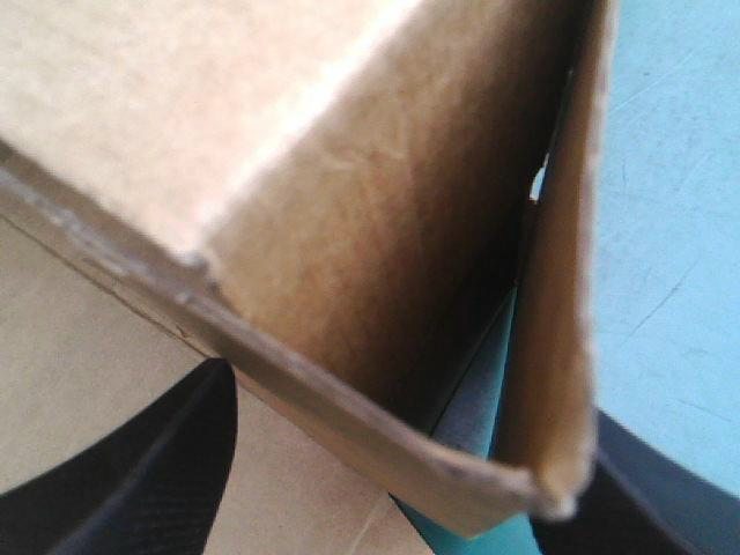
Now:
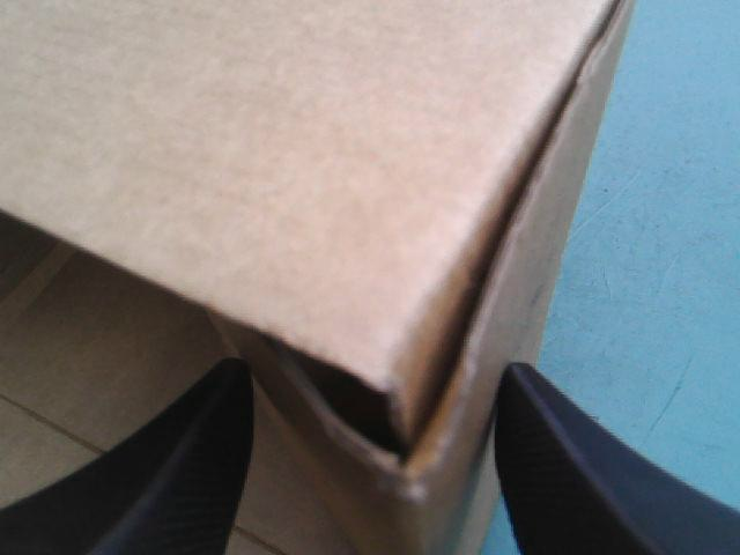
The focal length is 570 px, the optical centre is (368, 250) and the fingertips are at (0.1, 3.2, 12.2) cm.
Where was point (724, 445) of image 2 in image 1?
[711, 350]
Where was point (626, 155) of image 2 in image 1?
[679, 35]
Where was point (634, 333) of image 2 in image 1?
[641, 230]
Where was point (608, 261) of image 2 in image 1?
[632, 153]
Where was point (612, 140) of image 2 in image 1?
[669, 16]
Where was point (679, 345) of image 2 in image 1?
[687, 246]
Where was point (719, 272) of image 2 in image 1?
out of view
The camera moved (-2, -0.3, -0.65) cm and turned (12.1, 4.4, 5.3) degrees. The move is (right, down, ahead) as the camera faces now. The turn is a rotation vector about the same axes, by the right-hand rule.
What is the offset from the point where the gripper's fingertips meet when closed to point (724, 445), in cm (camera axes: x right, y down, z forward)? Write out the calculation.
In image 1: (711, 350)
Lens distortion: small
With the camera's turn undone = (711, 350) rotated by (-12.1, -4.4, -5.3) degrees = (684, 442)
Shift in x = 684 - 724 = -40 px
Pixels from centre = 684 - 368 = 316 px
Depth = (focal length * move right - pixels from centre * move ahead) / shift = (570 * (-2) - 316 * (-0.65)) / (-40) = (-1140 - (-205.4)) / (-40) = -934.6 / (-40) = 23.4 cm
Right of the camera ≈ 14.5 cm
Down from the camera ≈ 7.9 cm
From the fingertips = (right, down, depth) - fingertips = (14.5, 7.9, 23.4) - (0.1, 3.2, 12.2) = (14.4, 4.7, 11.2) cm
If I closed now, would that point be between the fingertips? no
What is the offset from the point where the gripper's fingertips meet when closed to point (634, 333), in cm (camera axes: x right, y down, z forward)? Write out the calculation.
In image 1: (641, 230)
Lens distortion: small
With the camera's turn undone = (641, 230) rotated by (-12.1, -4.4, -5.3) degrees = (594, 327)
Shift in x = 594 - 634 = -40 px
Pixels from centre = 594 - 368 = 226 px
Depth = (focal length * move right - pixels from centre * move ahead) / shift = (570 * (-2) - 226 * (-0.65)) / (-40) = (-1140 - (-146.9)) / (-40) = -993.1 / (-40) = 24.8 cm
Right of the camera = (x - centre x) * depth / focal length = (634 - 368) * 24.8 / 570 = 11.6 cm
Down from the camera = (y - centre y) * depth / focal length = (333 - 250) * 24.8 / 570 = 3.6 cm
From the fingertips = (right, down, depth) - fingertips = (11.6, 3.6, 24.8) - (0.1, 3.2, 12.2) = (11.5, 0.4, 12.6) cm
If I closed now, would that point be between the fingertips? no
